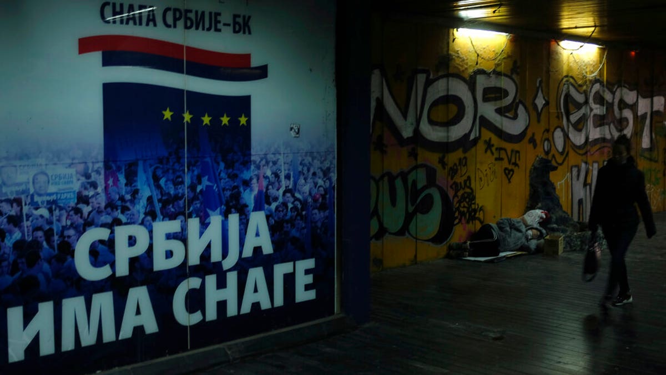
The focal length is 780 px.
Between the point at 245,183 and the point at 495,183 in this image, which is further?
the point at 495,183

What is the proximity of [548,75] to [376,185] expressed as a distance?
4920mm

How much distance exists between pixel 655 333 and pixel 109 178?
548 cm

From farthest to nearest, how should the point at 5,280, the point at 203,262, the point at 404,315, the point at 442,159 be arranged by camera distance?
1. the point at 442,159
2. the point at 404,315
3. the point at 203,262
4. the point at 5,280

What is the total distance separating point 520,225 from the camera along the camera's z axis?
12.6 metres

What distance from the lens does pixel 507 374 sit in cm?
649

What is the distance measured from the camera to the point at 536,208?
44.0 ft

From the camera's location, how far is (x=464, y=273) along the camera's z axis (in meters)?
10.9

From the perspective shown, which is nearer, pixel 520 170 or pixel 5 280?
pixel 5 280

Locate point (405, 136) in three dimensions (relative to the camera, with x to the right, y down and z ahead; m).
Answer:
(1.05, -0.74, 11.31)

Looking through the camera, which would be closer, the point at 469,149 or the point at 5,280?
the point at 5,280

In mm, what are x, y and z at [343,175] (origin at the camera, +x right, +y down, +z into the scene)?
(108, -122, 7785)

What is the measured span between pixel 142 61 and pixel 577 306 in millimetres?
5608

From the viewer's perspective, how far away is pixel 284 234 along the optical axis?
7.36m

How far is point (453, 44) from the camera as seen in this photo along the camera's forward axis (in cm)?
1196

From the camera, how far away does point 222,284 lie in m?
6.90

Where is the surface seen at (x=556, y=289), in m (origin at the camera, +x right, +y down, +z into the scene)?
(2.83, 1.29, 9.84)

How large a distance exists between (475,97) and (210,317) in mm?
6962

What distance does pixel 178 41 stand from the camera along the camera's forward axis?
6.52 m

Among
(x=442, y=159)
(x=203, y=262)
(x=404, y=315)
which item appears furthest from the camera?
(x=442, y=159)

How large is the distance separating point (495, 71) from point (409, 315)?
18.7 feet

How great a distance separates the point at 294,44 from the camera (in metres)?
7.38

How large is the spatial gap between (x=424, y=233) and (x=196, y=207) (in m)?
5.63
